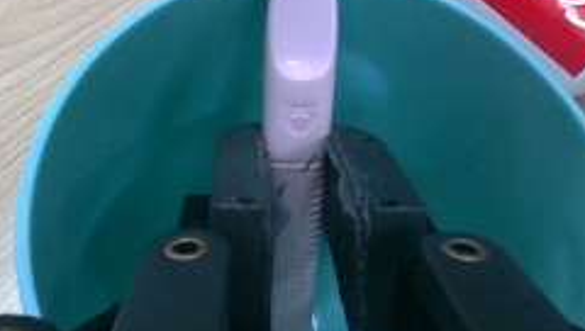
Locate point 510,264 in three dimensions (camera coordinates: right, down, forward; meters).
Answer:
(0.029, 0.013, 0.072)

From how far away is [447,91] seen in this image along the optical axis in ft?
0.354

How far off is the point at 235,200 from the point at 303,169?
0.022 meters

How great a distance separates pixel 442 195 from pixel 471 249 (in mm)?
48

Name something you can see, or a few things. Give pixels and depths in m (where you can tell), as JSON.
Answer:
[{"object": "pale pink toothbrush", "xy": [301, 69]}, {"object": "teal cup", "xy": [498, 142], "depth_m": 0.104}]

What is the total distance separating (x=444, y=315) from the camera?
0.066 metres

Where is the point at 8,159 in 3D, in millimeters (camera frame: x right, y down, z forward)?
(-94, -2, 168)

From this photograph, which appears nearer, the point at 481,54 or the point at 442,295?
the point at 442,295

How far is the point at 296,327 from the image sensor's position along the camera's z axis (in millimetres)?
113

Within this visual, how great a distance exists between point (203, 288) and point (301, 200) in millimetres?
40

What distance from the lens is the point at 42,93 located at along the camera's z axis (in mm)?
179

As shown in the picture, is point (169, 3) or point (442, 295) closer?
point (442, 295)

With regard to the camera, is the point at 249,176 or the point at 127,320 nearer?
the point at 127,320

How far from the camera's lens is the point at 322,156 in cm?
10.1

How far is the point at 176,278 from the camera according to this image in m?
0.068

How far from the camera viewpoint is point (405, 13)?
9.9cm

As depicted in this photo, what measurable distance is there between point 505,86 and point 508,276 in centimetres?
4.1

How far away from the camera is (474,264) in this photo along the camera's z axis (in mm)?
71
